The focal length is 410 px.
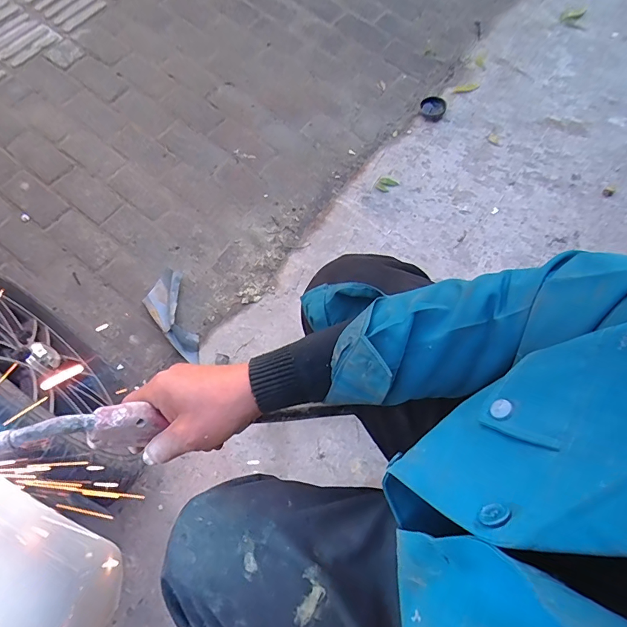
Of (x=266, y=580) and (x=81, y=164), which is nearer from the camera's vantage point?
(x=266, y=580)

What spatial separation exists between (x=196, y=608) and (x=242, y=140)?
1.110 m

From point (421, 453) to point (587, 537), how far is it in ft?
0.429

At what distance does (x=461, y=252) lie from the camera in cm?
101.2

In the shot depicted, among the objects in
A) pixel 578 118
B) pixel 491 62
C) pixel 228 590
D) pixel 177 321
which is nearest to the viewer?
pixel 228 590

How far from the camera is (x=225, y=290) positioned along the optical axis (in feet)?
3.425

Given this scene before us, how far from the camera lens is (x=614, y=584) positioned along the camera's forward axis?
19.9 centimetres

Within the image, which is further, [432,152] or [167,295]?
[432,152]

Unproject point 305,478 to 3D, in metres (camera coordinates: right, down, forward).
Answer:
(-0.015, 0.336, 0.837)

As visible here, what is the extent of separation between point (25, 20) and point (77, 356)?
3.880ft

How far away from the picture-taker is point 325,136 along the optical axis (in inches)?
47.38

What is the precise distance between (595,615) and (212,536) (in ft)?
1.243

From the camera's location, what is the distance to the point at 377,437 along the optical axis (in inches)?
19.72

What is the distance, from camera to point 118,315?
39.88 inches

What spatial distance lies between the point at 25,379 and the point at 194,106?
936mm

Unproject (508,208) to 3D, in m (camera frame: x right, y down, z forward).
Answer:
(0.497, -0.268, 1.047)

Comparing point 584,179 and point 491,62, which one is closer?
point 584,179

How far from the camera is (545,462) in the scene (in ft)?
0.811

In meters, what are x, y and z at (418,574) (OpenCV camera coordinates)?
(0.081, 0.202, 0.318)

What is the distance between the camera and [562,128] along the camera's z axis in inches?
43.98

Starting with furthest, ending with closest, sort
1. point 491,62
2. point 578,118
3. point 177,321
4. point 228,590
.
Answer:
point 491,62 → point 578,118 → point 177,321 → point 228,590

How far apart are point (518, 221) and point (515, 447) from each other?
907 mm

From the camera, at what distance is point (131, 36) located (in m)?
1.310
